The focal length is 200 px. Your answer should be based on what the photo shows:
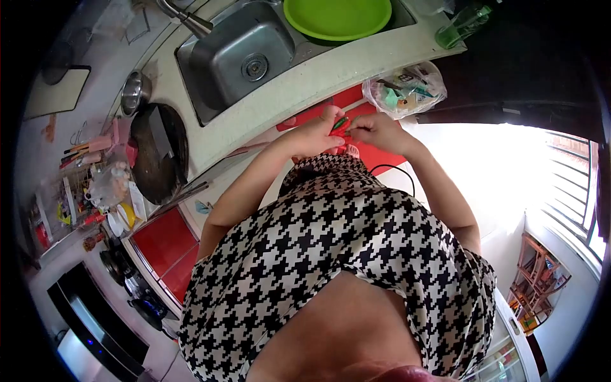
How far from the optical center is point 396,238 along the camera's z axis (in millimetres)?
182

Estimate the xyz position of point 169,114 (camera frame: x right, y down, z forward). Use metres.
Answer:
(-0.449, -0.253, 0.457)

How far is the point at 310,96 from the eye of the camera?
1.450 feet

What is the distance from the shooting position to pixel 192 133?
50.2 centimetres

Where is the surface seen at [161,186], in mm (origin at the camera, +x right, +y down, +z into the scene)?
(-510, -24, 519)

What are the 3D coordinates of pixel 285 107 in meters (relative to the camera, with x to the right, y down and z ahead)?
(-0.066, -0.220, 0.457)

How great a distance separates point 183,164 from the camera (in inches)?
19.91

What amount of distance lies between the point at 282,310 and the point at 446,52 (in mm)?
671

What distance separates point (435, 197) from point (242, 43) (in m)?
0.800

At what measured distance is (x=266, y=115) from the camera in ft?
1.532

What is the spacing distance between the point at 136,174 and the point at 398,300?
88.8 cm

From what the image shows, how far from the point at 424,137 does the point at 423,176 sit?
1605 millimetres

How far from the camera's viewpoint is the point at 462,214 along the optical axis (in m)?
0.264

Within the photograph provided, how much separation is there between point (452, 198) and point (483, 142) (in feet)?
6.133

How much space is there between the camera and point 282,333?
5.38 inches

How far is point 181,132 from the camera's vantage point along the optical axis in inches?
18.83

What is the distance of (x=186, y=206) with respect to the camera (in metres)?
1.404
